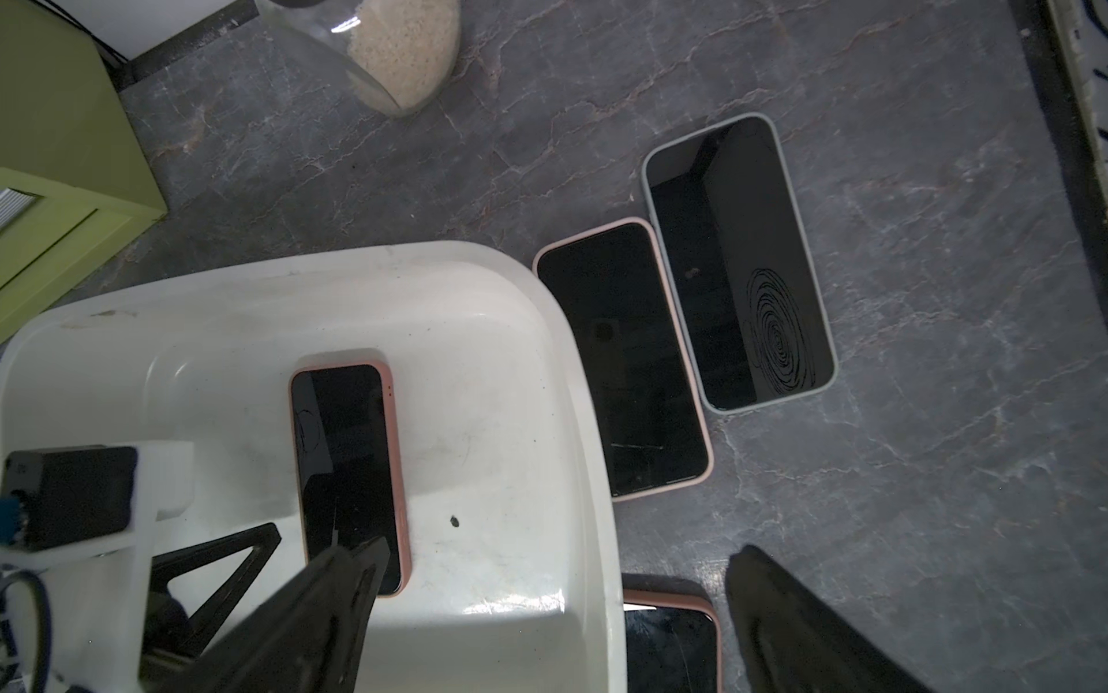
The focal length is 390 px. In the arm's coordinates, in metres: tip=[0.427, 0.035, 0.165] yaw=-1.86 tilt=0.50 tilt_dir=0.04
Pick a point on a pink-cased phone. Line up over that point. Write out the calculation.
Pink-cased phone: pixel (378, 364)
Going straight down, the gripper lands at: (575, 470)
Gap right in the picture ≈ -0.141 m
Gap up in the picture ≈ 0.038 m
Picture right, in the arm's axes = (cos(yaw), sin(yaw)) = (cos(-1.86), sin(-1.86)) = (-0.285, -0.958)
Picture up, in the arm's axes = (-sin(yaw), cos(yaw)) = (0.958, -0.285)
Move = gap right × picture right + gap up × picture up = -0.141 × (-0.285, -0.958) + 0.038 × (0.958, -0.285) = (0.077, 0.124) m
New position = tip + move = (0.427, 0.035) + (0.077, 0.124) = (0.504, 0.159) m
Distance to move = √(0.077² + 0.124²) = 0.146 m
Lined up before moving (within 0.02 m)? 0.146 ≥ 0.02, so no
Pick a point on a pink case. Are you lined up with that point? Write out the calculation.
Pink case: pixel (632, 220)
Going straight down, the gripper lands at: (575, 470)
Gap right in the picture ≈ 0.027 m
Gap up in the picture ≈ 0.121 m
Picture right, in the arm's axes = (cos(yaw), sin(yaw)) = (cos(-1.86), sin(-1.86)) = (-0.285, -0.958)
Picture up, in the arm's axes = (-sin(yaw), cos(yaw)) = (0.958, -0.285)
Move = gap right × picture right + gap up × picture up = 0.027 × (-0.285, -0.958) + 0.121 × (0.958, -0.285) = (0.108, -0.060) m
New position = tip + move = (0.427, 0.035) + (0.108, -0.060) = (0.535, -0.025) m
Distance to move = √(0.108² + (-0.060)²) = 0.124 m
Lined up (within 0.02 m)? 0.124 ≥ 0.02, so no
